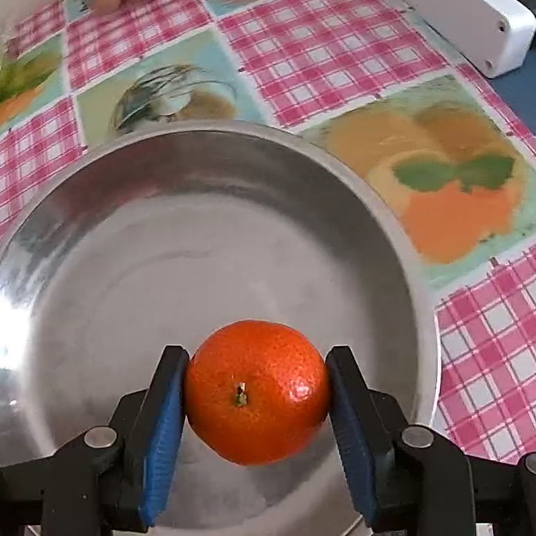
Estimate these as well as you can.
If you were moving the metal plate @ <179, 231> instead, would you move it left or right, as the camera sees it, to put it dead centre?
[A] left
[B] right
Answer:
[B]
Would you need to subtract from the metal plate @ <179, 231>'s x-coordinate to reach the centre's x?
[A] yes
[B] no
Answer:
[B]
